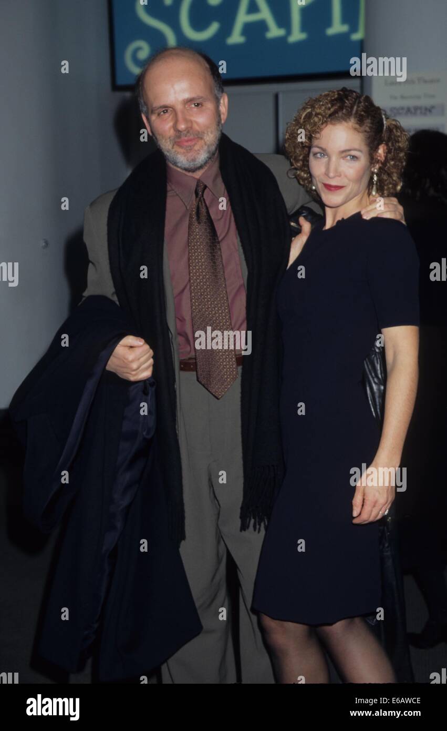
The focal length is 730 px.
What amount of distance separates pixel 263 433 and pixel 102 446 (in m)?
0.41

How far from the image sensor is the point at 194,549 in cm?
202

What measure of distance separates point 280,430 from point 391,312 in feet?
1.49

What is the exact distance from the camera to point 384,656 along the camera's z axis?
172cm

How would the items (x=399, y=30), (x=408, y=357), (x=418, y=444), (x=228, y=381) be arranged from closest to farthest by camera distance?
(x=408, y=357) → (x=228, y=381) → (x=418, y=444) → (x=399, y=30)

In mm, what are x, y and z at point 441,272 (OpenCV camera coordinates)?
(755, -323, 2537)

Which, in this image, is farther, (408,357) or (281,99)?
(281,99)

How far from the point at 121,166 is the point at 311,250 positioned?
4662 millimetres

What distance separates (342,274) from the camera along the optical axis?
1.67 m

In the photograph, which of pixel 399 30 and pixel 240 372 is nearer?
pixel 240 372

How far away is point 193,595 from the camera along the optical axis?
204cm

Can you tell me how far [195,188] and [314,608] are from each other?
1109 mm

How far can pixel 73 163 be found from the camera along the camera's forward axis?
544 centimetres

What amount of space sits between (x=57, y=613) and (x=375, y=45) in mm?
3208

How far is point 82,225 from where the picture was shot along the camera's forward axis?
5750 mm

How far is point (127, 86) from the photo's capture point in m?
5.93

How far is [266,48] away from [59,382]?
174 inches

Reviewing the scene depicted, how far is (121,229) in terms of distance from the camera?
1.94 metres

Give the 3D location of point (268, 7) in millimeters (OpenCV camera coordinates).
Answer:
(328, -2627, 5383)

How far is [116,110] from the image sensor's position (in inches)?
239

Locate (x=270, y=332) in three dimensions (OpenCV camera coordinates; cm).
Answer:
(12, -8, 187)

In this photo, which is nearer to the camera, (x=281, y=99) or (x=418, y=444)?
(x=418, y=444)

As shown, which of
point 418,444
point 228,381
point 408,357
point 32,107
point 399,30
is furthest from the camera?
point 32,107
